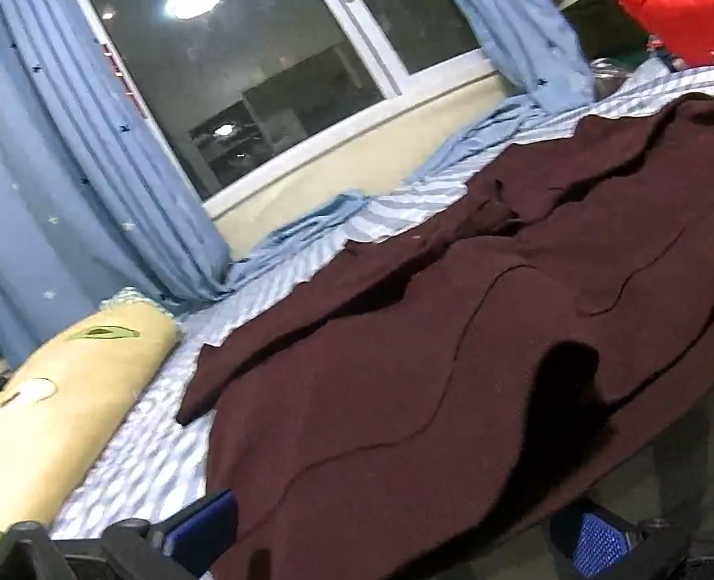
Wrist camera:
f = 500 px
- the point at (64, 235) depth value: 57.3 in.
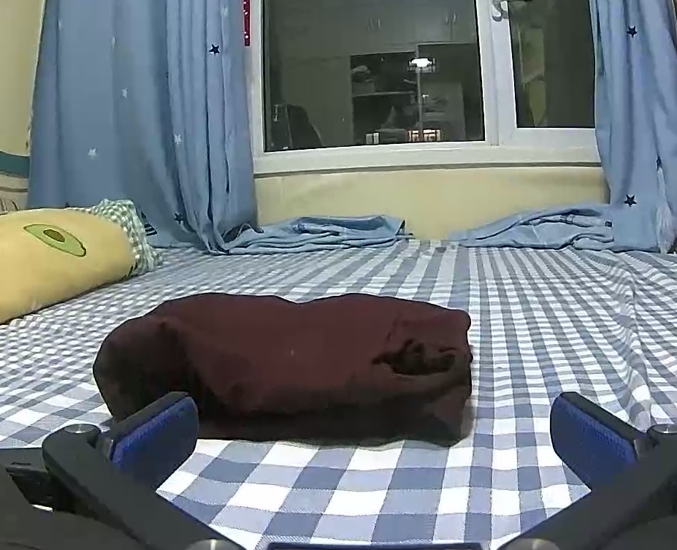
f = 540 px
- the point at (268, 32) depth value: 71.9 in.
